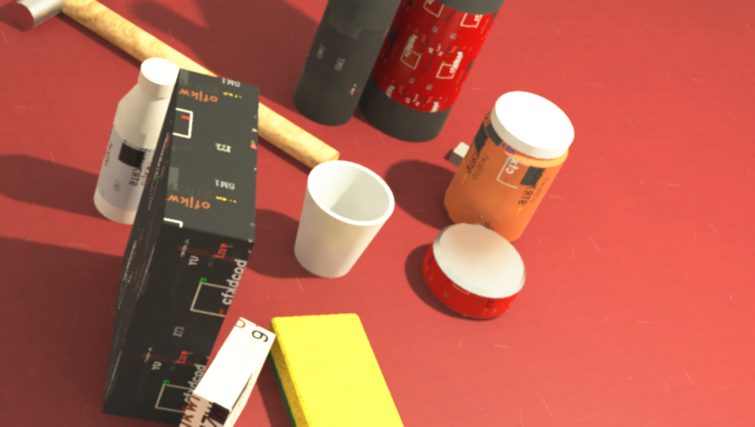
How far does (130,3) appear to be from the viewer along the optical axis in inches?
48.26

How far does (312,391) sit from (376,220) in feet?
0.587

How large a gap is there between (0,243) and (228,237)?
0.273 m

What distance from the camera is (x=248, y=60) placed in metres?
1.225

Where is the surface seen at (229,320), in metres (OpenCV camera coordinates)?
(-0.114, 0.083, 0.979)

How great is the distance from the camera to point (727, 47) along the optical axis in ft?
5.160

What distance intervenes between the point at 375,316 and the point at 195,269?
0.279 m

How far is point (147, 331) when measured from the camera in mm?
822

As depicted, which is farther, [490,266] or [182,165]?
[490,266]

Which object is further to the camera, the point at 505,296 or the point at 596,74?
the point at 596,74

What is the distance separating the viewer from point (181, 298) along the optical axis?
0.802m

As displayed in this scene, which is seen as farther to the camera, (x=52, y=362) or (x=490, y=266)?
(x=490, y=266)

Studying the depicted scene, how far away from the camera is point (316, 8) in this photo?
132.8 centimetres

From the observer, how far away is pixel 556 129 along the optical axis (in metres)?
1.094

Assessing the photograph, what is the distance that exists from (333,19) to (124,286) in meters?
0.337

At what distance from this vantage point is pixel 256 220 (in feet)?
3.508

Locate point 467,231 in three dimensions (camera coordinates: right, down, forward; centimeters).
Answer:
(7.8, 1.6, 109.6)
